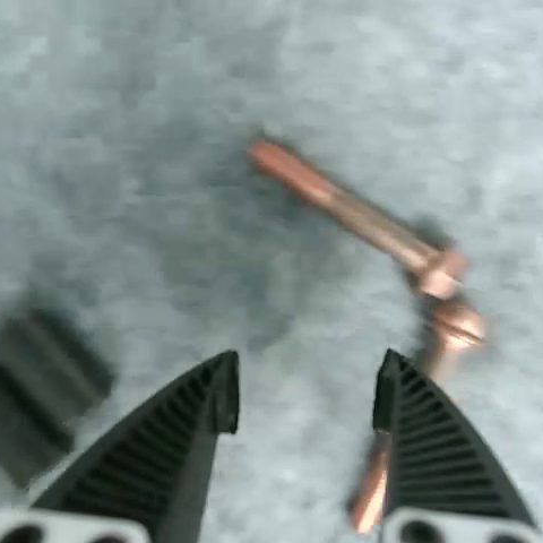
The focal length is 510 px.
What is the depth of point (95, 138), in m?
0.156
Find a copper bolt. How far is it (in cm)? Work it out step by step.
Pixel: (437, 268)
Edges: (253, 160), (458, 283)
Span in pixels = sqrt((458 - 253)^2 + (283 - 160)^2) = 239 px
True span ≈ 7.2 cm
Depth = focal length * true span / span in pixels = 510 * 7.2 / 239 = 15.4 cm
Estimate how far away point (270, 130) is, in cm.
15.9
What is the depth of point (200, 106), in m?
0.158
